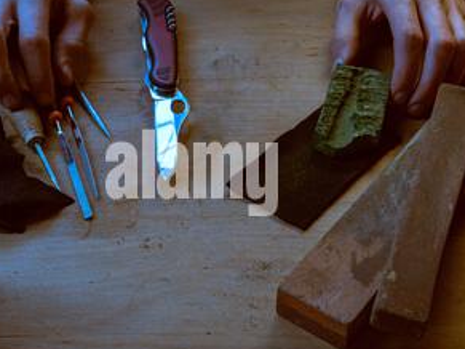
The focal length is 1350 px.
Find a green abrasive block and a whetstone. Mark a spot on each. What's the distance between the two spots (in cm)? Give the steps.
Green abrasive block: at (352, 111), depth ≈ 114.4 cm
Whetstone: at (363, 250), depth ≈ 102.2 cm
Difference in the image plane ≈ 11.3 cm
Depth difference = 114.4 − 102.2 = 12.2 cm
Total distance = √(difference in the image plane² + depth difference²) = √(11.3² + 12.2²) = 16.6 cm
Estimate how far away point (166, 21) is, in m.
1.25
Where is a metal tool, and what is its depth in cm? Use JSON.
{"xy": [163, 79], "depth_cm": 118.4}
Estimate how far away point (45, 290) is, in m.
1.03
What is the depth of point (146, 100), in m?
1.20
